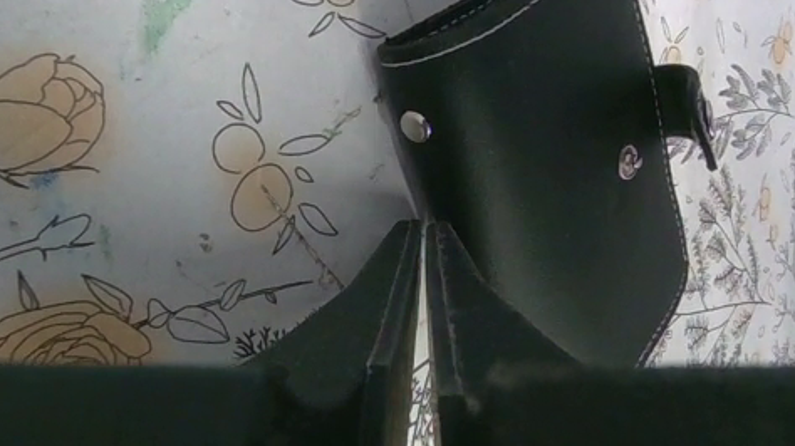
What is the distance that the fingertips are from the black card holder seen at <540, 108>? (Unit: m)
0.037 m

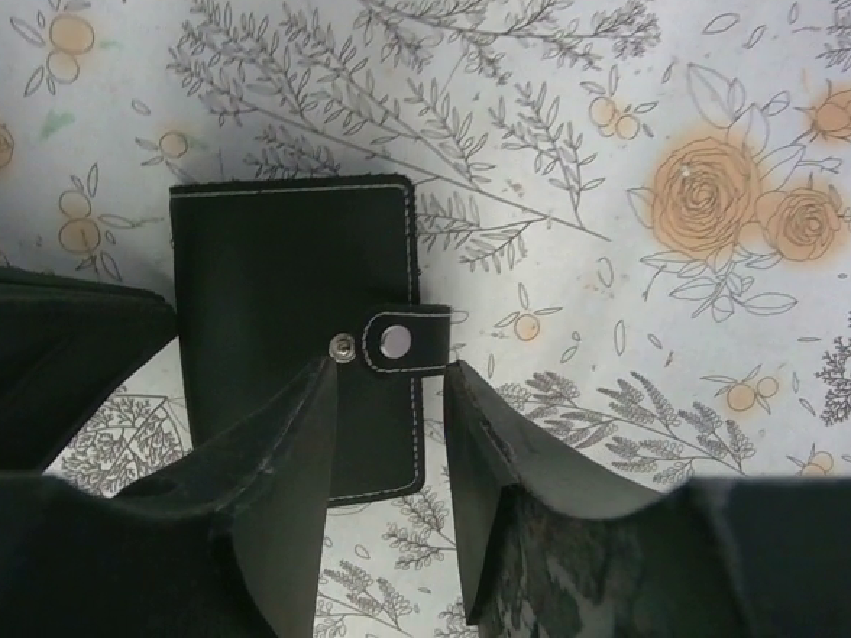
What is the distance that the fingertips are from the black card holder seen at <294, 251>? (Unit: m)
0.058 m

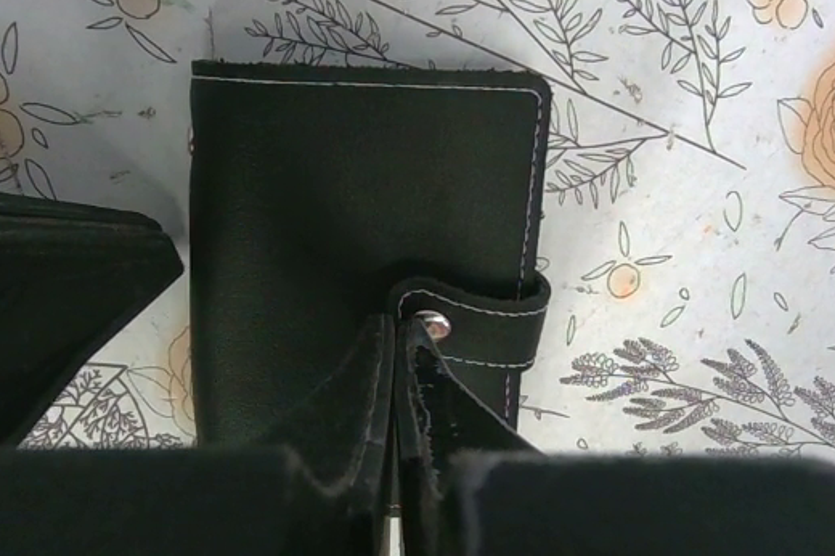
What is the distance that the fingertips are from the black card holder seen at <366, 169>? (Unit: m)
0.036 m

